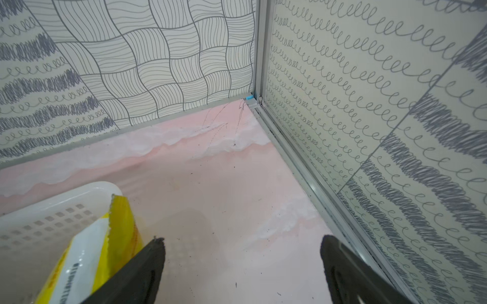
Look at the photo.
Left of the end effector or right of it, where's the yellow bag at (105,242)?
left
Report the distance the basket at (53,208) lies ahead of the fingertips along the gripper's heading. Round it.
0.08 meters
Give the depth of the yellow bag at (105,242) relative to the camera. Round it.
0.10 meters
